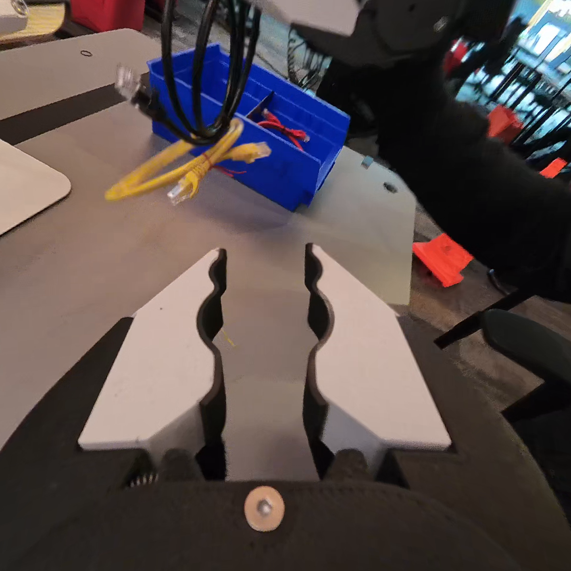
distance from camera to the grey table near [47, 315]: 28.9 centimetres
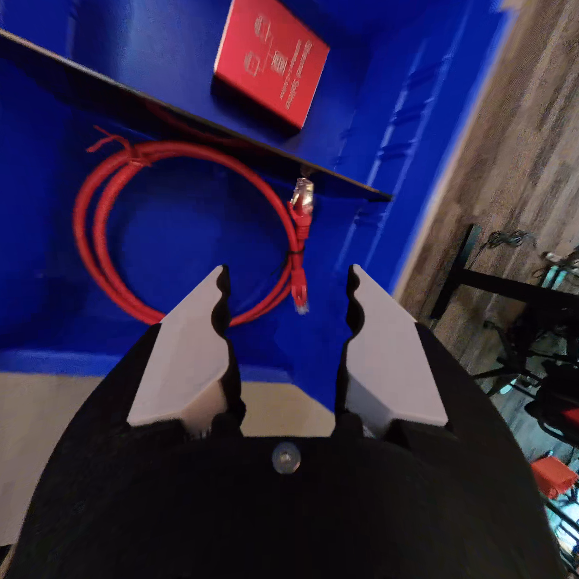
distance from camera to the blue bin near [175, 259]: 19.2 centimetres
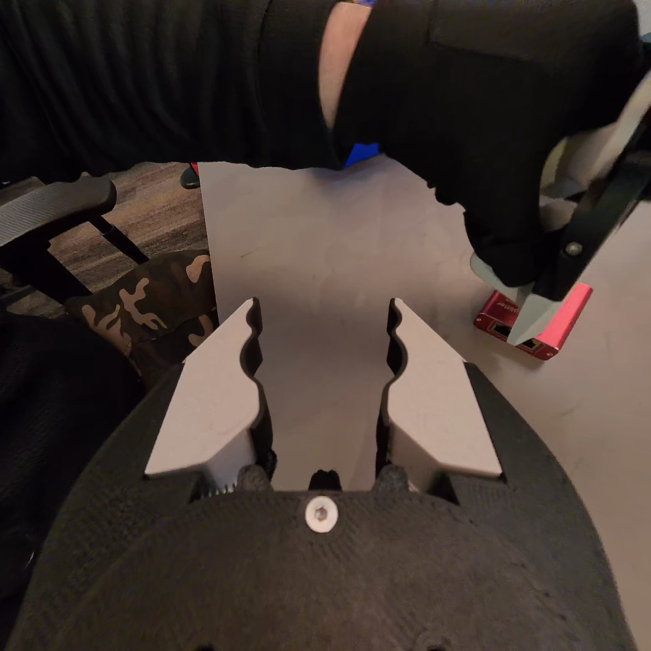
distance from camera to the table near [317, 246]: 32.2 centimetres
